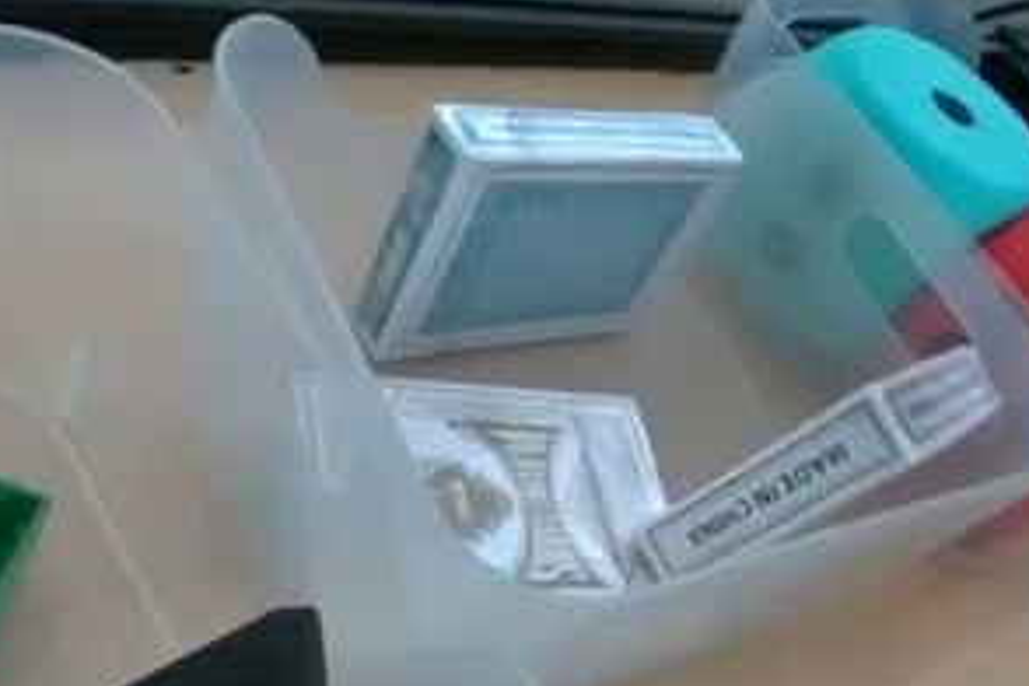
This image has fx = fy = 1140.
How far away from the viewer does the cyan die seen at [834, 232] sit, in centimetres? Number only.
33.6

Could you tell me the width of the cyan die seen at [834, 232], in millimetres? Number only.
109

